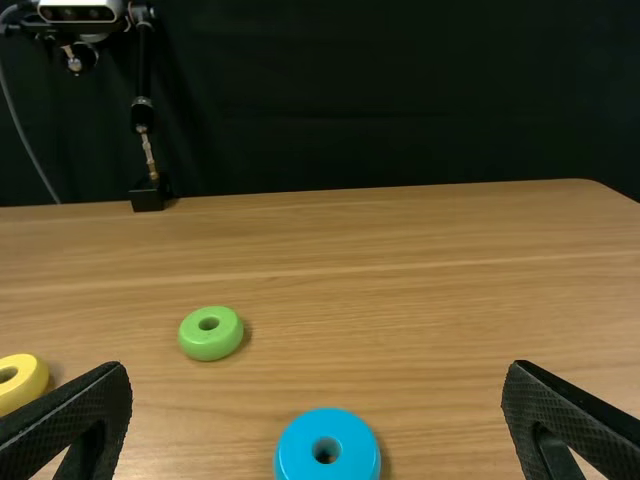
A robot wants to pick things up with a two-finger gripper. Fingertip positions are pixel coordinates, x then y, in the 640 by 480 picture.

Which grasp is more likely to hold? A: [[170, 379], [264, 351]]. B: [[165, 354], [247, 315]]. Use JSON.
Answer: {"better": "B", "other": "slips"}

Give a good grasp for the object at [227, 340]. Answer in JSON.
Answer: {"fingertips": [[168, 351], [255, 327]]}

